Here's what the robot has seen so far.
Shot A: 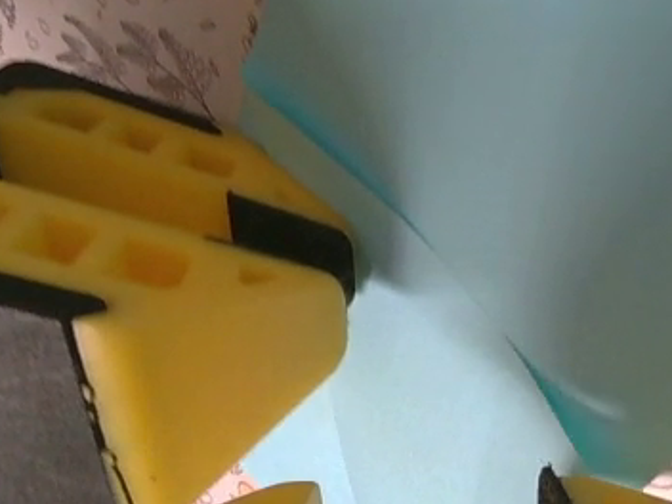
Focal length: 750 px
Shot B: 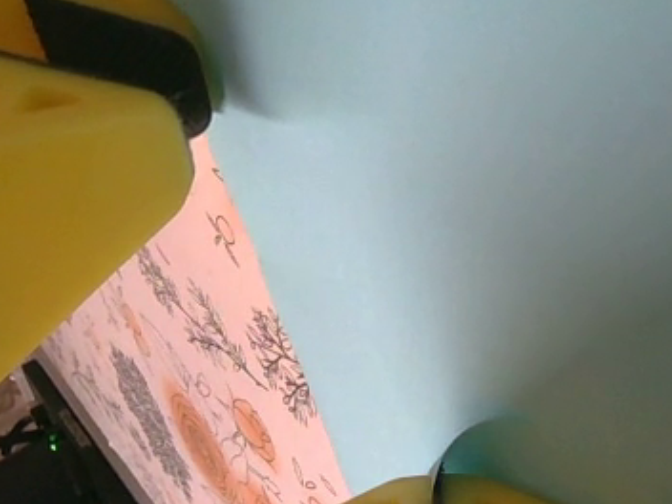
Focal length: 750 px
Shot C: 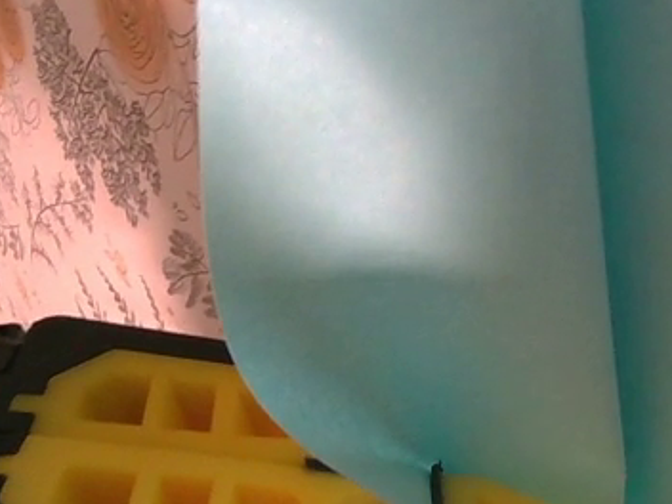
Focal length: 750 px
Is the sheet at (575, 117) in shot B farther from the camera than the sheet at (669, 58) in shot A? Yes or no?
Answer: no
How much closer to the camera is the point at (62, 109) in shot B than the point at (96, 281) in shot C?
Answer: 183 millimeters
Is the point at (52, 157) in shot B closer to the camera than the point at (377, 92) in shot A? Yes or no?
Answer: yes
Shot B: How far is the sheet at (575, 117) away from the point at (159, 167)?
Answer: roughly 53 millimeters
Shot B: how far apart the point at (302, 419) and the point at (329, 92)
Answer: roughly 74 millimeters
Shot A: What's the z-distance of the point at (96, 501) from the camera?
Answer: roughly 99 millimeters
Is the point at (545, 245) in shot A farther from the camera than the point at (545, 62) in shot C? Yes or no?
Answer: yes
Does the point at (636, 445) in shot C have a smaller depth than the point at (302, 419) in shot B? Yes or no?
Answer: yes
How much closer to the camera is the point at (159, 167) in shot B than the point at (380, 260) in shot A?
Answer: 36 millimeters
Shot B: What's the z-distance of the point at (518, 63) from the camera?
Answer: roughly 60 millimeters
